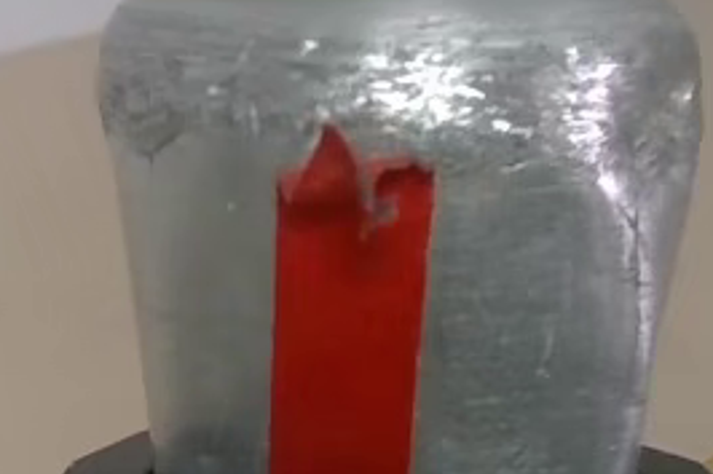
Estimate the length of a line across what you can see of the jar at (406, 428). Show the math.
Actual size ≈ 3.6 cm
Edges: (151, 428), (641, 428)
Apparent size = 641 - 151 = 490 px
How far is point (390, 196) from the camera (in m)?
0.064
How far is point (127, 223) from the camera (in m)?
0.077
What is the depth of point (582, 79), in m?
0.065
